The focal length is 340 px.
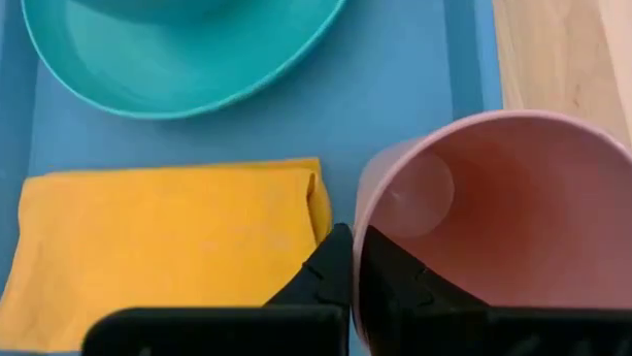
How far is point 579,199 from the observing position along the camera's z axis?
0.09 metres

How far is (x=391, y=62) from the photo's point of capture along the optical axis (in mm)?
188

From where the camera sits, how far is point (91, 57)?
22.0 cm

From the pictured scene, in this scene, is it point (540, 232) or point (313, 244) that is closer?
point (540, 232)

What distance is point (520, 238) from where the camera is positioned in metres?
0.11

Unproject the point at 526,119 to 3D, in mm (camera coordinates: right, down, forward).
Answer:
(50, -14, 79)

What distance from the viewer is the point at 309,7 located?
195 mm

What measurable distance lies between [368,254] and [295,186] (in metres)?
0.10

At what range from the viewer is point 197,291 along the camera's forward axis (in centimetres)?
18.4

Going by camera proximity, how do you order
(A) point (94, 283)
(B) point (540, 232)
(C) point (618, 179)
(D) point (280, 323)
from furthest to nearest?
(A) point (94, 283) → (B) point (540, 232) → (C) point (618, 179) → (D) point (280, 323)

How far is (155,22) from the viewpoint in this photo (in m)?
0.20

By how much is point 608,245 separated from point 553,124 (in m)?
0.04

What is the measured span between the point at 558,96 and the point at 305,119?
134 millimetres

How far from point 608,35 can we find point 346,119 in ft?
0.46

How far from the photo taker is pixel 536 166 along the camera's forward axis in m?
0.10

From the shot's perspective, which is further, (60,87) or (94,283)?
(60,87)

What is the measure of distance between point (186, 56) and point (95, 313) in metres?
0.17

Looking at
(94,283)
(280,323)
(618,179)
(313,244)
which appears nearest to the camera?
(280,323)

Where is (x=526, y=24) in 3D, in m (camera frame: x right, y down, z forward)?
(0.112, -0.082, 0.176)

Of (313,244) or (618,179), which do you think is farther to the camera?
(313,244)

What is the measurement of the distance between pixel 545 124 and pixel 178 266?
18.4cm

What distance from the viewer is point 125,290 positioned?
0.20 meters

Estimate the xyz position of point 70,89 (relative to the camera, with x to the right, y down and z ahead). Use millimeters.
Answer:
(-144, -52, 195)
